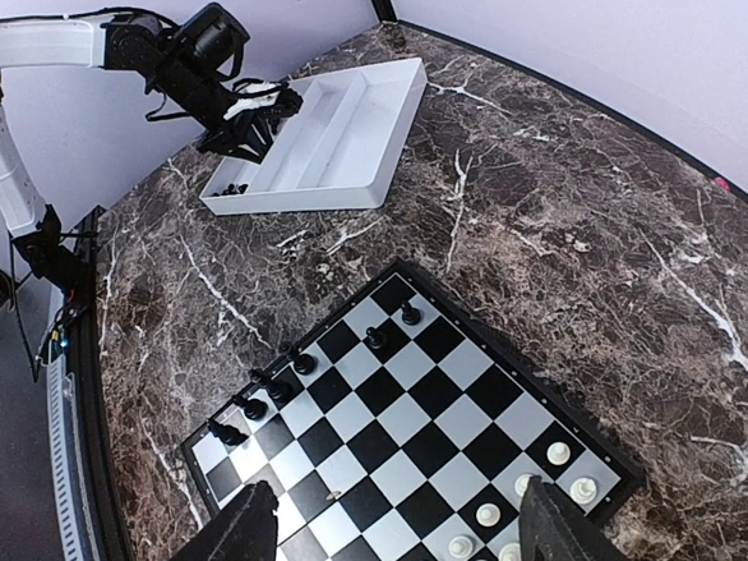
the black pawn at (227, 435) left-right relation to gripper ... Left
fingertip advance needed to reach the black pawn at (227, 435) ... 19.4 cm
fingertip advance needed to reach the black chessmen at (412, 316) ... 25.3 cm
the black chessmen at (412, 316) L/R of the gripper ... Right
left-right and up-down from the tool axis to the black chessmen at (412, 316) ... Right: 1.2 cm; down: 9.1 cm
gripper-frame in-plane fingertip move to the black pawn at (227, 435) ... Left: 14.7 cm; down: 17.8 cm
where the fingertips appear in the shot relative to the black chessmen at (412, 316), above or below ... Below
